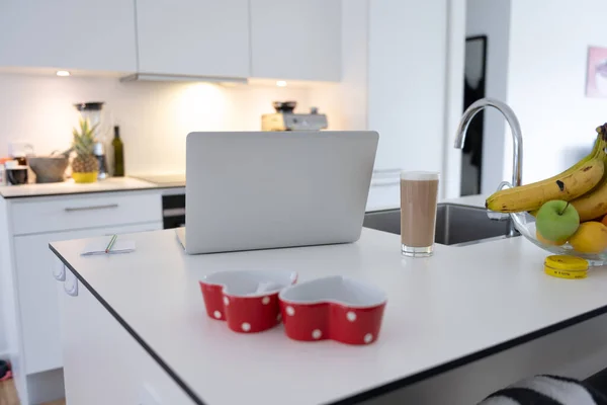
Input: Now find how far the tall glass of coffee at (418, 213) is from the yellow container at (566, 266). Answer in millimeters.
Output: 271 millimeters
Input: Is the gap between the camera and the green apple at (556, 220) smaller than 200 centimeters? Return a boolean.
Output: true
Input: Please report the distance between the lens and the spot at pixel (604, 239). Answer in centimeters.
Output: 143 centimeters
